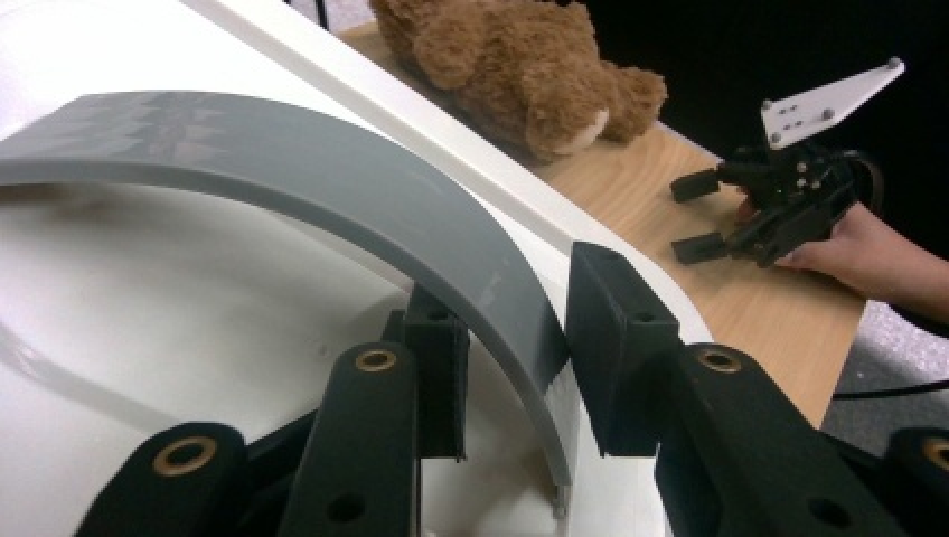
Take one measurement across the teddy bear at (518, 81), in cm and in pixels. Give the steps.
Real span ≈ 23.3 cm
Endpoints: (426, 81), (663, 81)
Apparent span = 663 − 426 = 237 px
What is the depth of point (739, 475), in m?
0.053
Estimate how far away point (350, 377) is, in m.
0.067
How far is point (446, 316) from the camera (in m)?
0.081
